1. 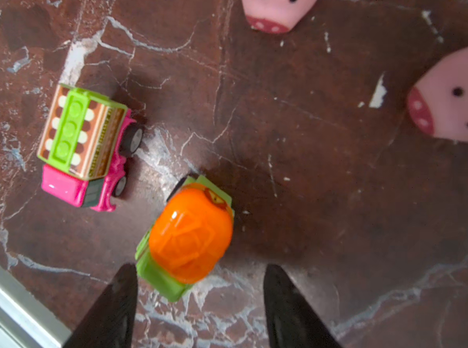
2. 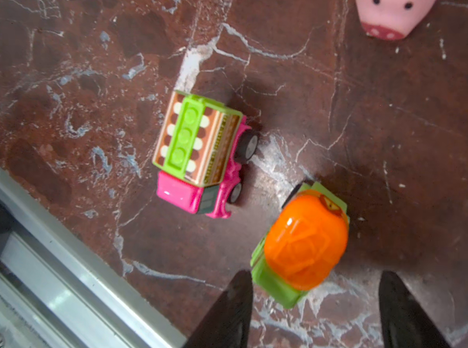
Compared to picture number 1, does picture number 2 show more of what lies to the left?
yes
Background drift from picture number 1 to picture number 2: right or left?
right
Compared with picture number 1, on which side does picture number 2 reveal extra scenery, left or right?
left
